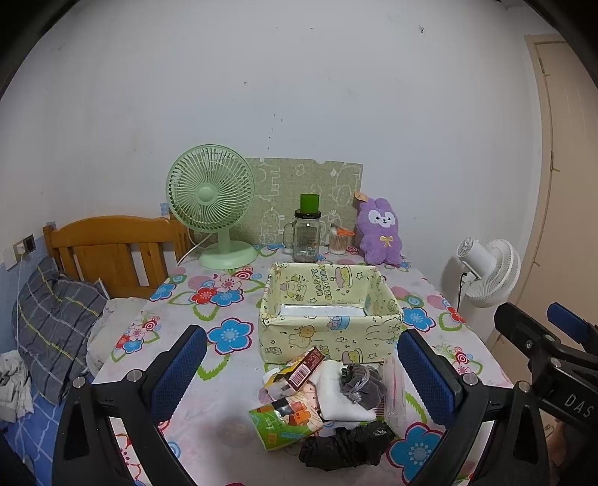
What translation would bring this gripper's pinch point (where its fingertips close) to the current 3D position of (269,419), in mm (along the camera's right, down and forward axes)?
(-35, 140, 80)

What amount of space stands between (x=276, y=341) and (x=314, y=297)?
159 mm

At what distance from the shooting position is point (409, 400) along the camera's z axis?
10.03 inches

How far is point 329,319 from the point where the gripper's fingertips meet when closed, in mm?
156

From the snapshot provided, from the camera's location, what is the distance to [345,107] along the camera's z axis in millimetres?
595

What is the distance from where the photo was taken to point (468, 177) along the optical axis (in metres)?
0.701

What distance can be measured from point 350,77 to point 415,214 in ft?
1.740

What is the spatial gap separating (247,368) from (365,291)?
0.843ft

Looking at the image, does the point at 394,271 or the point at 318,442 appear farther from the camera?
the point at 394,271

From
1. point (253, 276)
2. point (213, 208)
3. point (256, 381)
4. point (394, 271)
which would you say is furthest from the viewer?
point (394, 271)

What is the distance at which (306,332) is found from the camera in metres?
0.287

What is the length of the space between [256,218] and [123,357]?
1.861ft

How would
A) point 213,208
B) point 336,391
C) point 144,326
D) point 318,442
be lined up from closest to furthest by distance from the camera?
point 318,442
point 336,391
point 144,326
point 213,208

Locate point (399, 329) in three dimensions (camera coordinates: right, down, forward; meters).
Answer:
(0.137, 0.095, 0.291)

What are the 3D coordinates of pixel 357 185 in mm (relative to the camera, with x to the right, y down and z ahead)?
(184, -246, 707)

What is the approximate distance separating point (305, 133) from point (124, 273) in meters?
0.871

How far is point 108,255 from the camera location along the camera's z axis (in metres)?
0.700

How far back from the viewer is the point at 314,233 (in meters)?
0.621

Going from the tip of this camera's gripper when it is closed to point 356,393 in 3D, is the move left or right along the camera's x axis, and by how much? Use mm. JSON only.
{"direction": "right", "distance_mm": 63}

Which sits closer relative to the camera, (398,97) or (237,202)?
(237,202)

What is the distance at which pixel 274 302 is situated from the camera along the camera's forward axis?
0.374 metres

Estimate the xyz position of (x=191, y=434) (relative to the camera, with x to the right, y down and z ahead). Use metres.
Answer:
(-0.134, 0.211, 0.197)

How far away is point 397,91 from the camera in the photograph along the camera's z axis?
56.7 cm

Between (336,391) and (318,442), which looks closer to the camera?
(318,442)

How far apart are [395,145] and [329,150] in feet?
0.764

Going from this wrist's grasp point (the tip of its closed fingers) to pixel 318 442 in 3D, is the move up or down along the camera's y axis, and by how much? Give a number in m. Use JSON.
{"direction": "down", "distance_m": 0.151}

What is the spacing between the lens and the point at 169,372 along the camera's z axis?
0.224ft
